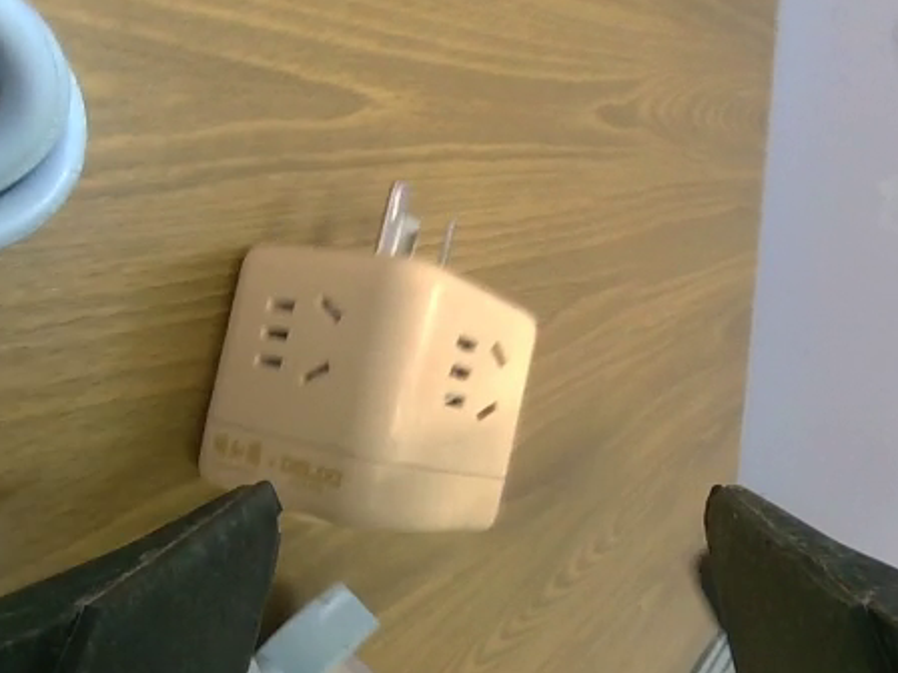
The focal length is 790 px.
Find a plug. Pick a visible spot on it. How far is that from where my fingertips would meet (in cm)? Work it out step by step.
Where the fingertips would meet: pixel (492, 501), depth ≈ 14.9 cm
Plug: pixel (371, 369), depth ≈ 16.0 cm
Forward = object depth - fingertip depth = 16.0 - 14.9 = 1.1 cm
Right of the fingertips ≈ -2.5 cm
Down from the fingertips ≈ -2.6 cm
Total distance = √(forward² + right² + down²) = √(1.1² + (-2.5)² + (-2.6)²) = 3.8 cm
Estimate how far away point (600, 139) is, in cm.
33.9
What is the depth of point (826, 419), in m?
0.63
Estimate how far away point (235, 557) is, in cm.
13.0
